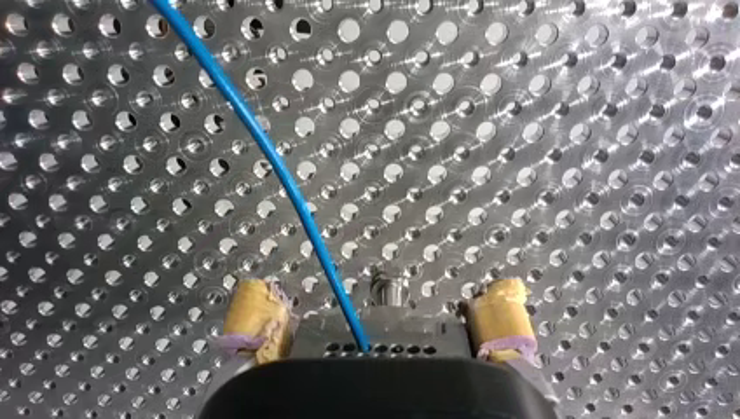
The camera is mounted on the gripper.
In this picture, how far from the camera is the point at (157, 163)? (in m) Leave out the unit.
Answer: 0.242
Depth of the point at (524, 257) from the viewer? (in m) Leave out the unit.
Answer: 0.253
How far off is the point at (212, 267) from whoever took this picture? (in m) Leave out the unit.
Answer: 0.263
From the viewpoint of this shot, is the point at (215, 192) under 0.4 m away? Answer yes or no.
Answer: yes
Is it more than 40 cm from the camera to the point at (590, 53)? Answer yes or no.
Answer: no
